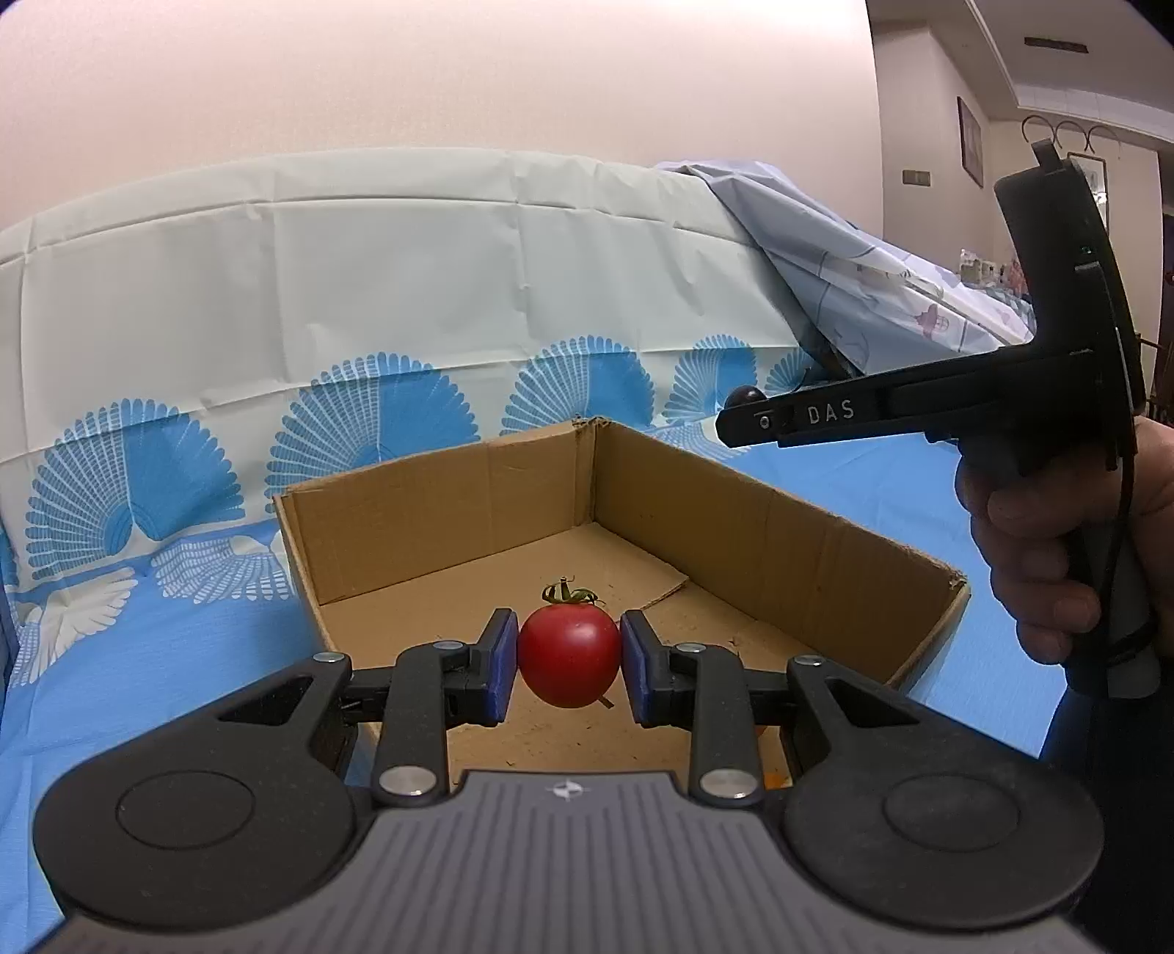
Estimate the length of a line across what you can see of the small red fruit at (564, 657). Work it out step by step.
True size ≈ 2.8 cm
Opposite edges: (541, 698), (595, 606)
Size in pixels = √((595 − 541)² + (698 − 606)²) = 107 px
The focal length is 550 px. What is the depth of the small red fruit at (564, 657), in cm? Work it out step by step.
Distance = focal length × true size / size in pixels = 550 × 2.8 / 107 = 14.4 cm
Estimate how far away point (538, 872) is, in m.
0.05
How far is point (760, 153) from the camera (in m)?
1.12
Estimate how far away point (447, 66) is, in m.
0.65
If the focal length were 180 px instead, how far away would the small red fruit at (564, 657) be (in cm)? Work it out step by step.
Distance = focal length × true size / size in pixels = 180 × 2.8 / 107 = 4.7 cm
